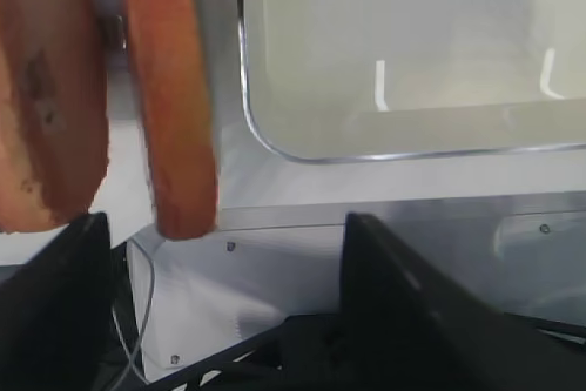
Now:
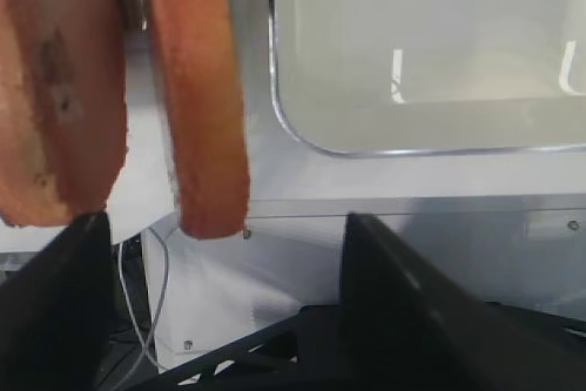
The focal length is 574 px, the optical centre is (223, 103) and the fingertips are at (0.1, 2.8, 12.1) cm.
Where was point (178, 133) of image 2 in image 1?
[152, 141]
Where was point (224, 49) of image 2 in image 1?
[194, 63]
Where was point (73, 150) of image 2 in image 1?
[57, 160]
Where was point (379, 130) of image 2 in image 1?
[357, 137]
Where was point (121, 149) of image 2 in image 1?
[103, 160]
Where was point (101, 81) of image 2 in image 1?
[83, 96]
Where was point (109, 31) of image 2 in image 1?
[91, 49]
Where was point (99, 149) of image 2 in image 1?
[81, 159]
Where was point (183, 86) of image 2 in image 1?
[156, 98]
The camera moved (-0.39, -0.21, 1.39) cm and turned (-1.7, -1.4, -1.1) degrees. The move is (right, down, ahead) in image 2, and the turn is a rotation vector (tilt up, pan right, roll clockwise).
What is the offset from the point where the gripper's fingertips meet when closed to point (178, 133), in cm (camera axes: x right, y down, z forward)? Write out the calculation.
Match in image 1: (152, 141)
Lens distortion: small
Corrected for the turn = (152, 141) rotated by (1.7, 1.4, 1.1) degrees = (166, 123)
Shift in x = 166 - 178 = -12 px
Pixels from centre = 166 - 223 = -57 px
Depth = (focal length × move right - pixels from centre × move ahead) / shift = (574 × (-0.39) - (-57) × 1.39) / (-12) = (-223.86 - (-79.23)) / (-12) = -144.63 / (-12) = 12.1 cm
Right of the camera = (x - centre x) × depth / focal length = (178 - 223) × 12.1 / 574 = -0.9 cm
Down from the camera = (y - centre y) × depth / focal length = (133 - 103) × 12.1 / 574 = 0.6 cm
From the fingertips = (right, down, depth) - fingertips = (-0.9, 0.6, 12.1) - (0.1, 2.8, 12.1) = (-1.0, -2.2, 0.0) cm
Between the fingers? no
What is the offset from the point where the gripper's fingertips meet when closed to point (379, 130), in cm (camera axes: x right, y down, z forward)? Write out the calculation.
Match in image 1: (357, 137)
Lens distortion: small
Corrected for the turn = (357, 137) rotated by (1.7, 1.4, 1.1) degrees = (371, 123)
Shift in x = 371 - 379 = -8 px, too small to triangulate
Depth by eye ≈ 22.0 cm
Right of the camera = (x - centre x) × depth / focal length = (379 - 223) × 22.0 / 574 = 6.0 cm
Down from the camera = (y - centre y) × depth / focal length = (130 - 103) × 22.0 / 574 = 1.0 cm
From the fingertips = (right, down, depth) - fingertips = (6.0, 1.0, 22.0) - (0.1, 2.8, 12.1) = (5.9, -1.8, 9.9) cm
Between the fingers? no
